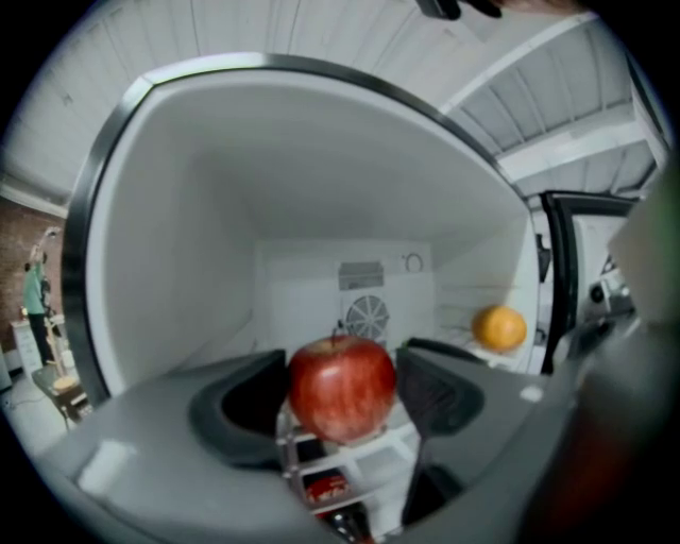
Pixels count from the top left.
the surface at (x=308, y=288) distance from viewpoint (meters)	0.237
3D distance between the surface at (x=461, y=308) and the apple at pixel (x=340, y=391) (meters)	0.293
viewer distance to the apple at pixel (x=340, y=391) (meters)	0.079
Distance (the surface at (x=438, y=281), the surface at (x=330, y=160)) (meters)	0.322
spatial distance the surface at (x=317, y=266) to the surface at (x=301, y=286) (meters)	0.039
